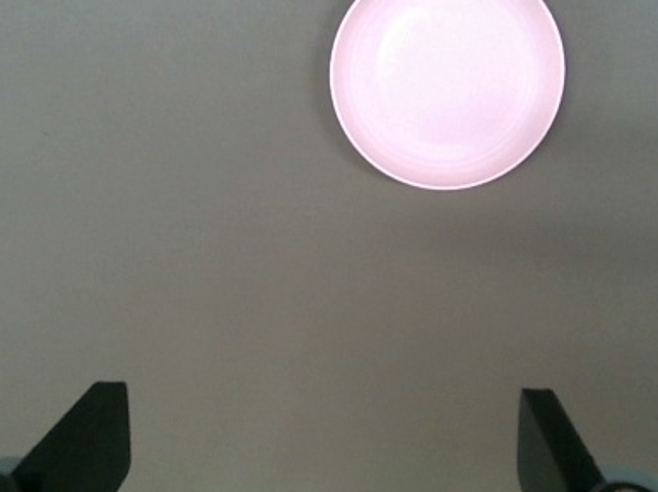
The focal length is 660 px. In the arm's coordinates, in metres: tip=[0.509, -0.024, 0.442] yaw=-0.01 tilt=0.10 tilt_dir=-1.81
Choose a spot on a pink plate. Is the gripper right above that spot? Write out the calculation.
Pink plate: pixel (446, 72)
Going straight down, the gripper lands at: (365, 158)
Gap right in the picture ≈ 0.072 m
Gap up in the picture ≈ 0.071 m
Picture right, in the arm's axes = (cos(yaw), sin(yaw)) = (cos(-0.01), sin(-0.01)) = (1.000, -0.010)
Picture up, in the arm's axes = (-sin(yaw), cos(yaw)) = (0.010, 1.000)
Move = gap right × picture right + gap up × picture up = 0.072 × (1.000, -0.010) + 0.071 × (0.010, 1.000) = (0.073, 0.070) m
New position = tip + move = (0.509, -0.024) + (0.073, 0.070) = (0.582, 0.046) m
Distance to move = √(0.073² + 0.070²) = 0.101 m
Lined up (within 0.02 m)? 0.101 ≥ 0.02, so no
